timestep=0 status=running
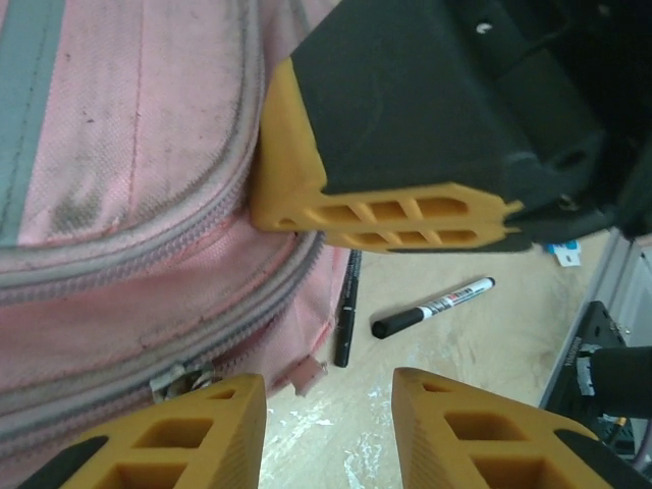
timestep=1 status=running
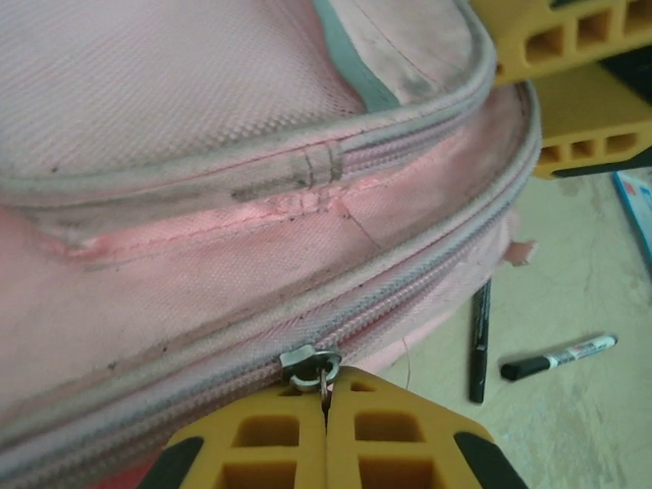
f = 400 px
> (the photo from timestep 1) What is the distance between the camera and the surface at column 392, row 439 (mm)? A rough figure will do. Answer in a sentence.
From where the picture was taken, the surface at column 392, row 439 is about 73 millimetres away.
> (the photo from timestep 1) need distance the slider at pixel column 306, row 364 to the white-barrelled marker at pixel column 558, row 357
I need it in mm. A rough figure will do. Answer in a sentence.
A straight line from the slider at pixel column 306, row 364 to the white-barrelled marker at pixel column 558, row 357 would be 286 millimetres long.
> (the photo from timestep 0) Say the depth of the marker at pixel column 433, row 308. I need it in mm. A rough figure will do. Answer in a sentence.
Looking through the camera, the marker at pixel column 433, row 308 is about 290 millimetres away.
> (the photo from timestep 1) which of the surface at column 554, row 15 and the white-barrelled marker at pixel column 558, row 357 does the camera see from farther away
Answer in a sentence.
Of the surface at column 554, row 15 and the white-barrelled marker at pixel column 558, row 357, the camera is farther from the white-barrelled marker at pixel column 558, row 357.
